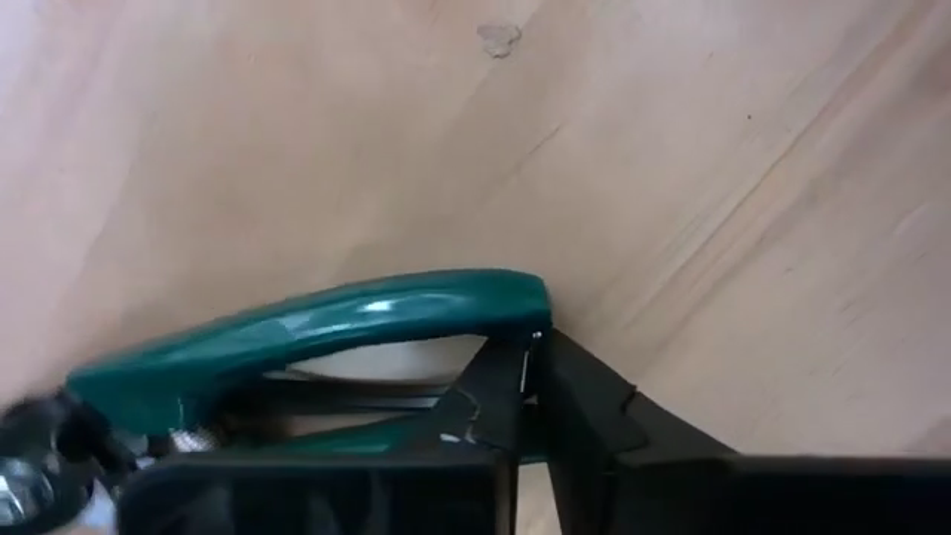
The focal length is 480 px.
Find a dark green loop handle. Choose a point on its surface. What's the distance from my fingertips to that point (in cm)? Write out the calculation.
Where the fingertips would meet: at (523, 356), depth: about 11.0 cm
Dark green loop handle: at (153, 388), depth: about 8.8 cm
Ahead = object depth - fingertip depth = 8.8 - 11.0 = -2.2 cm
Right of the fingertips: about -7.0 cm
Down from the fingertips: about 0.3 cm
Distance = sqrt(ahead^2 + right^2 + down^2) = sqrt((-2.2)^2 + (-7.0)^2 + 0.3^2) = 7.3 cm
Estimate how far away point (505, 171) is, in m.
0.091
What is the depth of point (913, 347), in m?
0.108
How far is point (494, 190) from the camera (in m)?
0.092
